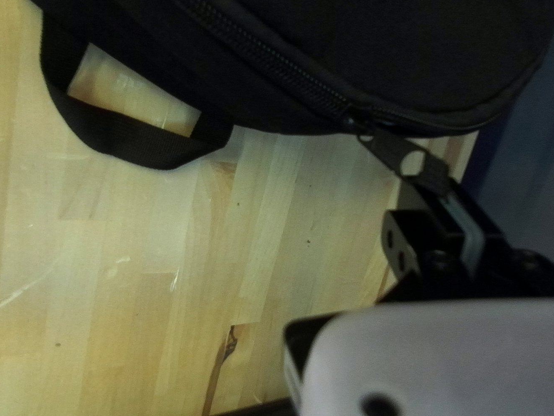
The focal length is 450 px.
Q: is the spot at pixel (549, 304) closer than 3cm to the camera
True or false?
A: False.
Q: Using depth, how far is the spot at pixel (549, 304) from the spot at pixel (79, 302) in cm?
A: 27.0
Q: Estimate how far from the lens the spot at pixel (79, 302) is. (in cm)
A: 28.2
